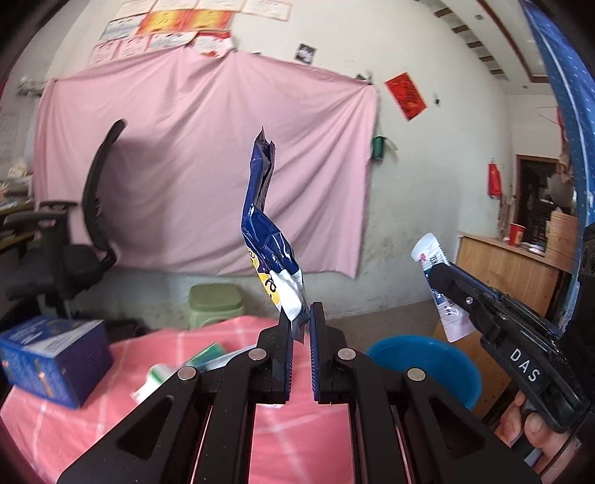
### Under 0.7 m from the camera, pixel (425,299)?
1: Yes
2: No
2

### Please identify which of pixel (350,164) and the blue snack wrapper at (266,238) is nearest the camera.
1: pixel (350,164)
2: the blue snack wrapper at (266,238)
2

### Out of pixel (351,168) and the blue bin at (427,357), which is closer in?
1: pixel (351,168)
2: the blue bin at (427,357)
2

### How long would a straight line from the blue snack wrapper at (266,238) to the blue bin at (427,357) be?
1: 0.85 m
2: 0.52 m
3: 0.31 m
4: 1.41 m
2

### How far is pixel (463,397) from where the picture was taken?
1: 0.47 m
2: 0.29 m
2

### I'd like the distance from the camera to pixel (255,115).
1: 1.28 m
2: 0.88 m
2

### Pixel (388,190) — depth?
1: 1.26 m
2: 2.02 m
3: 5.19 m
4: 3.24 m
1

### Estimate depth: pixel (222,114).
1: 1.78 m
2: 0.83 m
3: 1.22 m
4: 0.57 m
2

